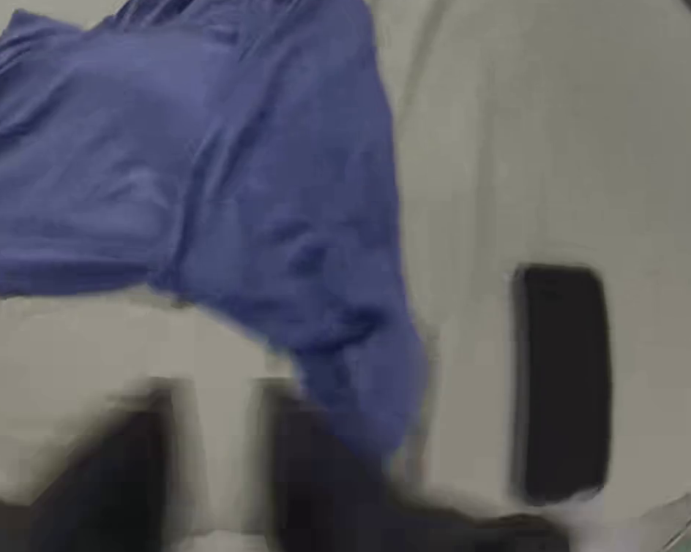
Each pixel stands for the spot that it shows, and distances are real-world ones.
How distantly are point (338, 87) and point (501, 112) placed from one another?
136 mm

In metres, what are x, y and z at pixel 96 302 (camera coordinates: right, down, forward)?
(-0.152, 0.021, 0.227)

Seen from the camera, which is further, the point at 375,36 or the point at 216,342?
the point at 375,36

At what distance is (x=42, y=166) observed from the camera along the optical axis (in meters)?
0.25

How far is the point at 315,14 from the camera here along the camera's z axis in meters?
0.31

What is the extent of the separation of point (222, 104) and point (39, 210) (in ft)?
0.52

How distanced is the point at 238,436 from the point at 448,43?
1.150 ft

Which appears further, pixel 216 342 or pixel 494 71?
pixel 494 71

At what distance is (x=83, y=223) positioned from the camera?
0.24 metres

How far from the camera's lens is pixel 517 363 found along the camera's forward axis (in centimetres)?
25.2

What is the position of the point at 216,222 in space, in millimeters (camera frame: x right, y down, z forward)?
(-79, -33, 247)

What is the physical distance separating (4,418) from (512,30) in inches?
20.99

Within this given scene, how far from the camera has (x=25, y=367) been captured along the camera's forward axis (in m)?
0.21

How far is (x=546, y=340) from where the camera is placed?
0.819 ft

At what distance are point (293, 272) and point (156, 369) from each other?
0.324ft

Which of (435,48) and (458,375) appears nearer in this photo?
(458,375)

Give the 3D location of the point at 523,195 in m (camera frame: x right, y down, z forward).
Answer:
(0.131, -0.052, 0.288)

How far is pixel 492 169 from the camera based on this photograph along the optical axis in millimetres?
293

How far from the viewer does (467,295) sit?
0.856 ft

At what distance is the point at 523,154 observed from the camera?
0.985 feet

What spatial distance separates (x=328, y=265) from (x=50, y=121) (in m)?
0.25
